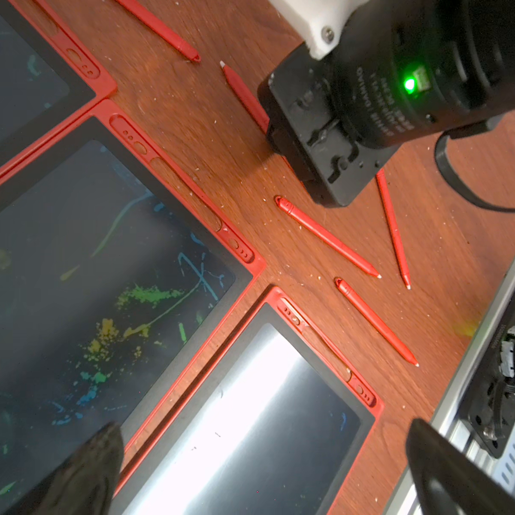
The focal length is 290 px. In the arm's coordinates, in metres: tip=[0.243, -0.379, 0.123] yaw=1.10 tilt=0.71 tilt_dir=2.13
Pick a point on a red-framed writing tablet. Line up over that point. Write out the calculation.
Red-framed writing tablet: at (40, 290)
Spot straight below the gripper: (204, 366)
Gap right in the image ≈ -0.092 m
Gap up in the image ≈ 0.045 m
Image right, in the arm's axes = (cos(yaw), sin(yaw)) = (cos(1.10), sin(1.10)) = (0.454, 0.891)
Image up, in the arm's axes = (-sin(yaw), cos(yaw)) = (-0.891, 0.454)
Move = gap right · image right + gap up · image up = -0.092 · (0.454, 0.891) + 0.045 · (-0.891, 0.454) = (-0.082, -0.062) m
Target = tip + move = (0.243, -0.379) + (-0.082, -0.062) = (0.161, -0.441) m
Distance to move = √((-0.082)² + (-0.062)²) = 0.103 m
Lined up already (within 0.02 m)? 0.103 ≥ 0.02, so no
